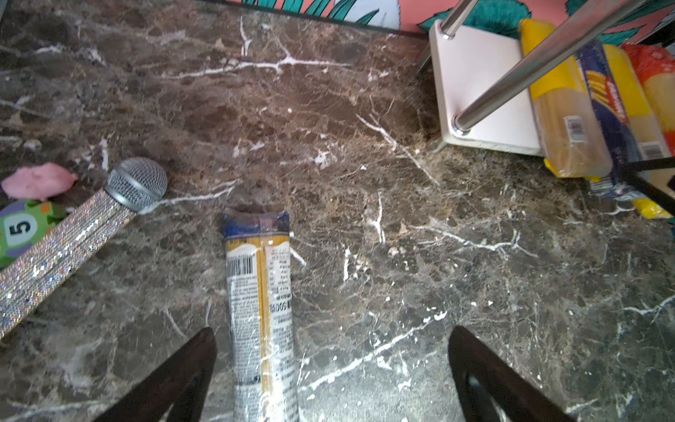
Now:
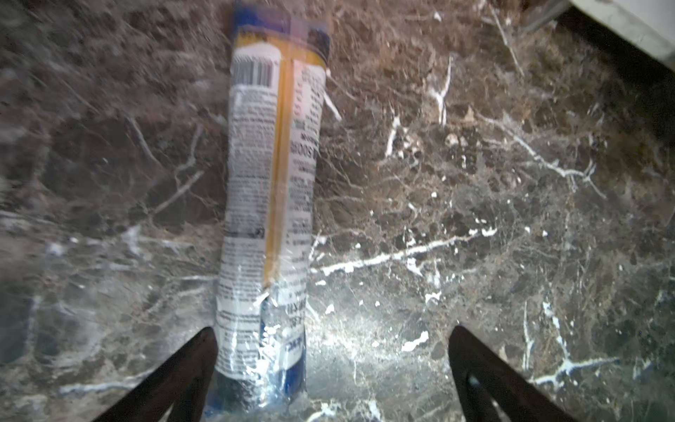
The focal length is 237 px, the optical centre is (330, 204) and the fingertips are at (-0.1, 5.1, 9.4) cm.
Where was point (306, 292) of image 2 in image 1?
[299, 411]
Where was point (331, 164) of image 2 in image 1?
[304, 299]
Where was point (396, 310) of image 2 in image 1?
[376, 405]
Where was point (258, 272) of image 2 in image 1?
[259, 409]
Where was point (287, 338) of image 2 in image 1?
out of view
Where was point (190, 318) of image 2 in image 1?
out of view
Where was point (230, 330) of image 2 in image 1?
out of view
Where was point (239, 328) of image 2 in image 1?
out of view
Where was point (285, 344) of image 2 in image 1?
out of view
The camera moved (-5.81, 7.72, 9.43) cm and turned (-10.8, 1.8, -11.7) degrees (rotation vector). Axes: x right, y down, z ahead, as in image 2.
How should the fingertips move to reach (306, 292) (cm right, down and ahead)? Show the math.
Same point in image 1: (299, 411)
Lens distortion: small
Corrected for the turn = (299, 411) rotated by (10.8, -1.8, 11.7) degrees = (263, 334)
Disparity in x = 263 - 306 = -43 px
Pixels from centre = 263 - 330 = -67 px
Depth = (focal length * move right - pixels from centre * move ahead) / disparity = (237 * (-5.81) - (-67) * 9.43) / (-43) = (-1376.97 - (-631.81)) / (-43) = -745.16 / (-43) = 17.3 cm
Right of the camera: about -1.8 cm
Down from the camera: about 6.1 cm
From the fingertips = (right, down, depth) - fingertips = (-1.8, 6.1, 17.3) - (-0.1, 5.1, 9.4) = (-1.7, 1.0, 7.9) cm
If I closed now, would that point be between the fingertips? no
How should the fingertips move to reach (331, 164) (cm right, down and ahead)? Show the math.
Same point in image 1: (304, 299)
Lens distortion: small, but non-square pixels can throw off triangulation
Depth: about 20.8 cm
Right of the camera: about 0.0 cm
Down from the camera: about -3.3 cm
From the fingertips = (right, down, depth) - fingertips = (0.0, -3.3, 20.8) - (-0.1, 5.1, 9.4) = (0.1, -8.4, 11.4) cm
If I closed now, would that point be between the fingertips? no
